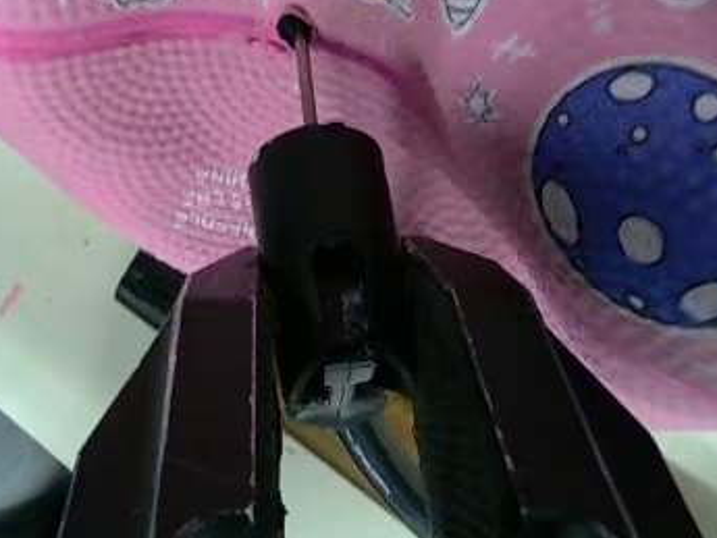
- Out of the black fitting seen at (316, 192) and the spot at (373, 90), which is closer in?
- the black fitting seen at (316, 192)
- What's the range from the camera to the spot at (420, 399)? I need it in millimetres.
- 90 millimetres
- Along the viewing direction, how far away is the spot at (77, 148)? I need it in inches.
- 4.8 inches
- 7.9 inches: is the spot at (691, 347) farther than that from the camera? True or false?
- false
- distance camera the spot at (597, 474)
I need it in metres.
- 0.066 metres
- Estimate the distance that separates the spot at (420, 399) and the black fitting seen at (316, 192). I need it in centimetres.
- 2.6 centimetres
